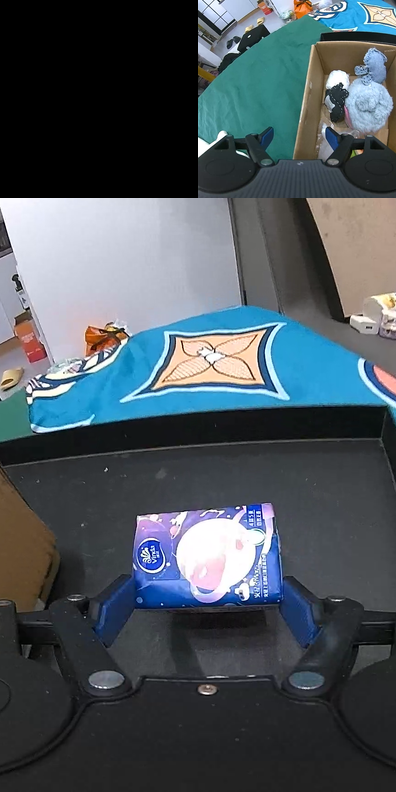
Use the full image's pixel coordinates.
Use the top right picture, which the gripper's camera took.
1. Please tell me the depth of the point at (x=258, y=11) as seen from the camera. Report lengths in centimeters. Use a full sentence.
The point at (x=258, y=11) is at a depth of 166.7 centimetres.
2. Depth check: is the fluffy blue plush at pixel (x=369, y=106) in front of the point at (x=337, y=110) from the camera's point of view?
Yes.
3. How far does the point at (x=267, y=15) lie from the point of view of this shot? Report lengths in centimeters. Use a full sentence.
From the lens, the point at (x=267, y=15) is about 141.8 centimetres away.
